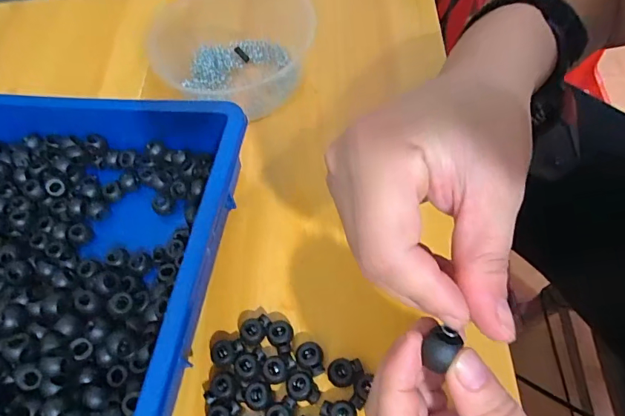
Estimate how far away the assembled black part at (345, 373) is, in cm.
27.1
